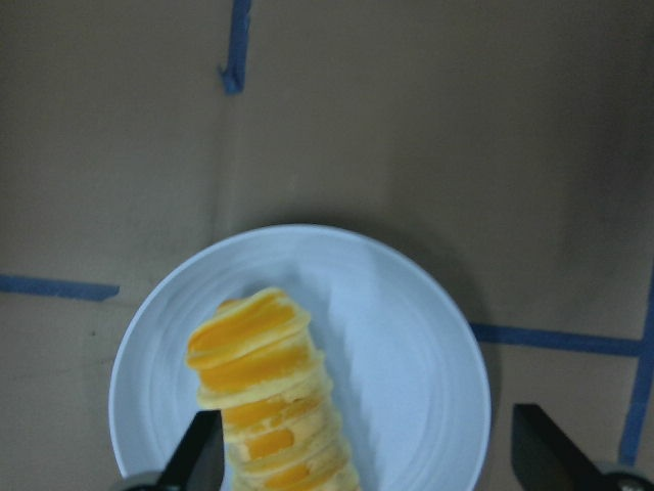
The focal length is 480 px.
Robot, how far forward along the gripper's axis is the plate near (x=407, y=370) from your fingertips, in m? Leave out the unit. 0.103
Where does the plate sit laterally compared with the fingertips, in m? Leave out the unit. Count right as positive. 0.031
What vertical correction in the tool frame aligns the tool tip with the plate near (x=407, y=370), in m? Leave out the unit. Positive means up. -0.023
